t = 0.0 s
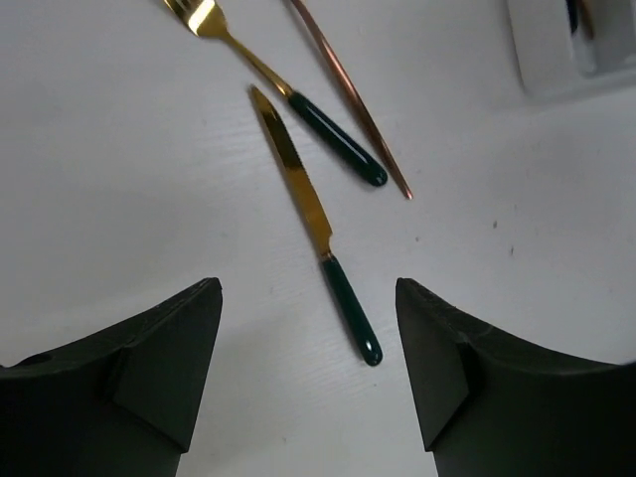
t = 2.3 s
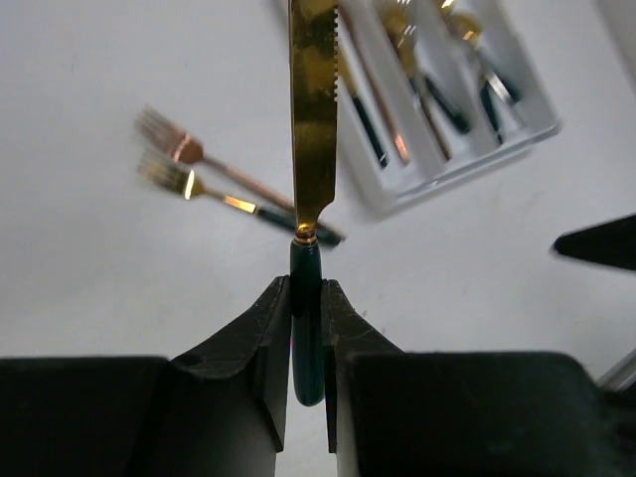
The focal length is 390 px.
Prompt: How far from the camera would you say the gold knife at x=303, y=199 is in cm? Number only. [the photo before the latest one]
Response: 24.7

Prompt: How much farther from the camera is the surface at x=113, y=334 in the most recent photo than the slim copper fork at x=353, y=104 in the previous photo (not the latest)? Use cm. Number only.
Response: 5.5

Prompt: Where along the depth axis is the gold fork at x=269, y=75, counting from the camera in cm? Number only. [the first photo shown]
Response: 23.7

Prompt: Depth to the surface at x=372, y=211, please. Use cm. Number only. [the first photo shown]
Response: 26.5

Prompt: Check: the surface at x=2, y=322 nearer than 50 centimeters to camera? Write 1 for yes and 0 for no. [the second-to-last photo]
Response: 1

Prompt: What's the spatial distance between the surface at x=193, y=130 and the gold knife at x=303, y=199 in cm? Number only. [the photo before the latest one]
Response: 7.7

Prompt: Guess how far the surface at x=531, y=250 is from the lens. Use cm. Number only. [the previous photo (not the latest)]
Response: 31.1

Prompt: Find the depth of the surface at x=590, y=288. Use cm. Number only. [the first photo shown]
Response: 33.4

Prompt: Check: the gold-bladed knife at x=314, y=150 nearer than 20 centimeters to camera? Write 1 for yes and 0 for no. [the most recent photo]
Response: 1

